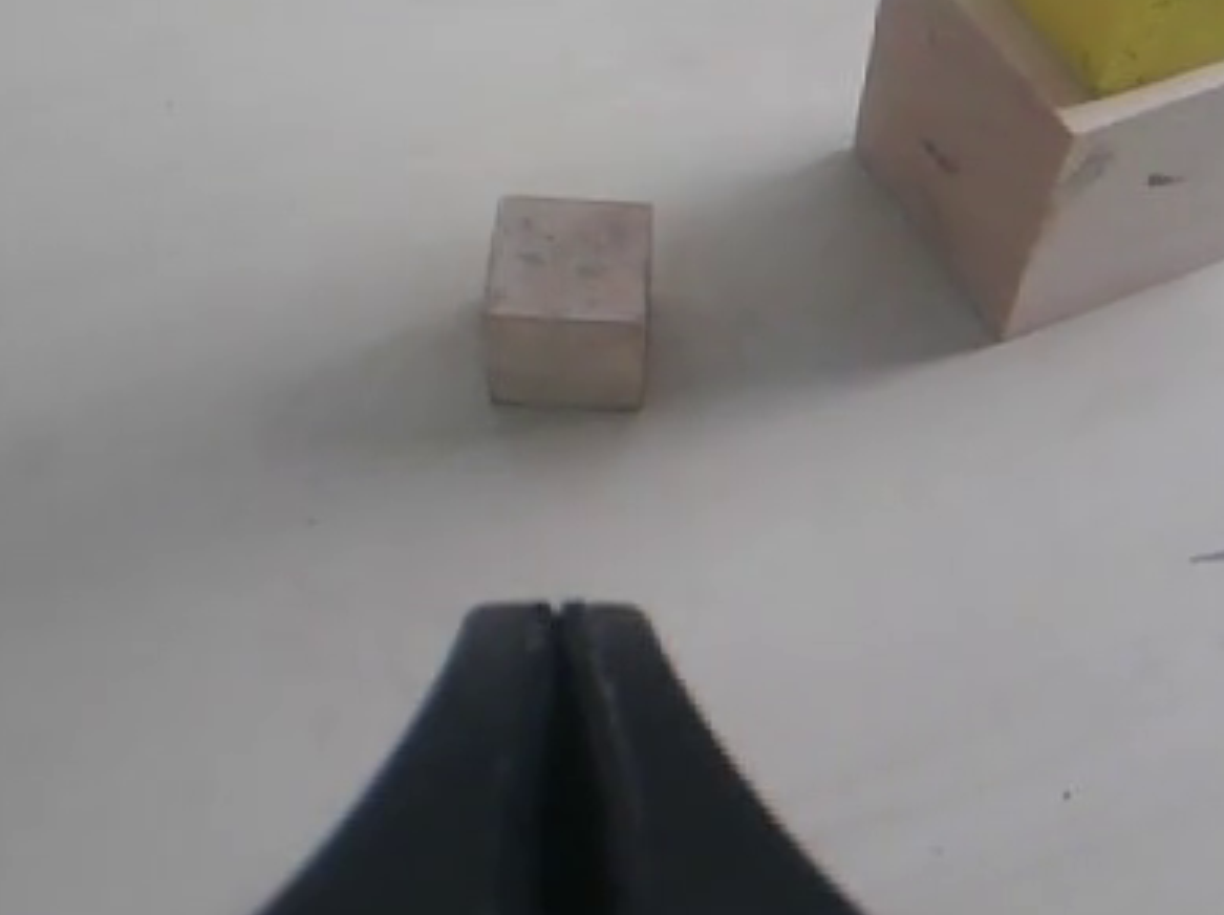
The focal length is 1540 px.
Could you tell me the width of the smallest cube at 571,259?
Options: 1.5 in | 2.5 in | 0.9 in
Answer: 1.5 in
